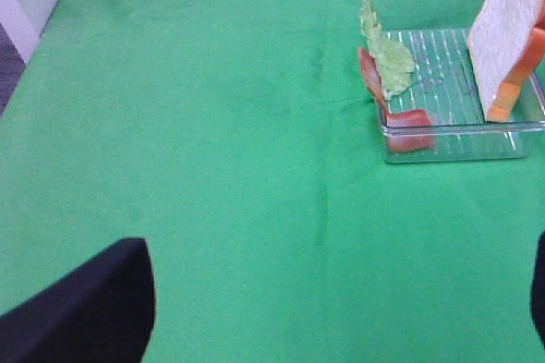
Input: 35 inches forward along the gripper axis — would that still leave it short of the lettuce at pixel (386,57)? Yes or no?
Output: no
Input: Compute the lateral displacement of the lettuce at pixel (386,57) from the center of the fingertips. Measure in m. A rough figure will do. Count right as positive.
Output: 0.05
